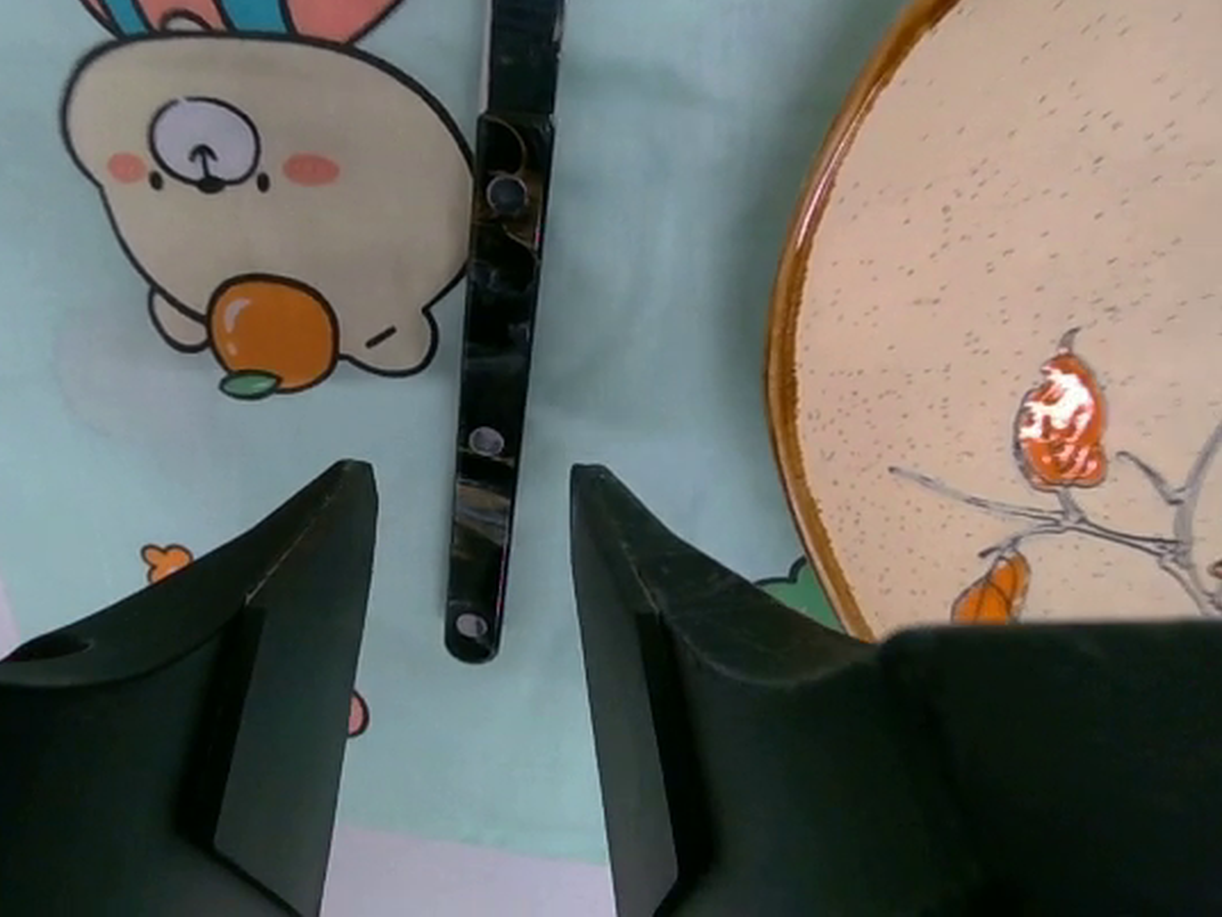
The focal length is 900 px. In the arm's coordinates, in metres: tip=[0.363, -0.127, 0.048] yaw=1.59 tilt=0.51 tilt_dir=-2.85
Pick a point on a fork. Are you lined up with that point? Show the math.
Fork: pixel (507, 279)
Where the gripper would land: (484, 432)
Gap right in the picture ≈ 0.005 m
Gap up in the picture ≈ 0.030 m
Picture right, in the arm's axes = (cos(yaw), sin(yaw)) = (cos(1.59), sin(1.59)) = (-0.019, 1.000)
Picture up, in the arm's axes = (-sin(yaw), cos(yaw)) = (-1.000, -0.019)
Move = gap right · picture right + gap up · picture up = 0.005 · (-0.019, 1.000) + 0.030 · (-1.000, -0.019) = (-0.030, 0.004) m
New position = tip + move = (0.363, -0.127) + (-0.030, 0.004) = (0.333, -0.123) m
Length of the move = √((-0.030)² + 0.004²) = 0.030 m
Lined up (within 0.02 m)? 0.030 ≥ 0.02, so no
